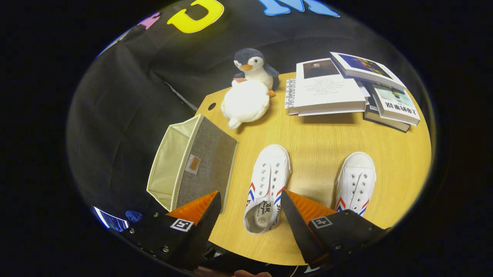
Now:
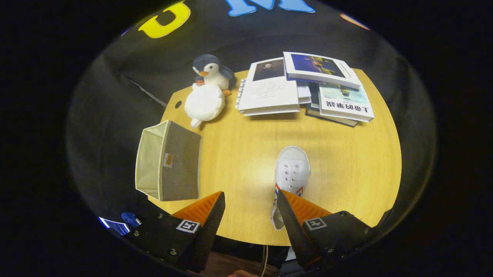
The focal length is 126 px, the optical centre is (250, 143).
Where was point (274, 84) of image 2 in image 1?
[331, 81]
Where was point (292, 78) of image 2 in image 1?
[349, 76]
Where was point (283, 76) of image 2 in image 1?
[338, 74]
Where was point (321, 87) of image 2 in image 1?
[376, 88]
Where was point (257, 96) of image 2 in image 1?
[315, 92]
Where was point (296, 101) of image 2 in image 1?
[363, 98]
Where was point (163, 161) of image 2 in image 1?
[187, 163]
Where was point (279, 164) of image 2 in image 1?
[345, 174]
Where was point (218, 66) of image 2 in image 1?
[263, 61]
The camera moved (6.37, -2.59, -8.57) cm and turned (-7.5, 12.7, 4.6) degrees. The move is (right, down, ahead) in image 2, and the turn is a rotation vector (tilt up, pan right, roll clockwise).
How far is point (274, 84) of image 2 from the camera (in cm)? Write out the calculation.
Same point in image 1: (331, 81)
Lens distortion: too large to triangulate
Depth by eye ≈ 33.2 cm
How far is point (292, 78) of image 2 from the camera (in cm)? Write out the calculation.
Same point in image 1: (349, 76)
Lens distortion: too large to triangulate
Depth by eye ≈ 29.6 cm
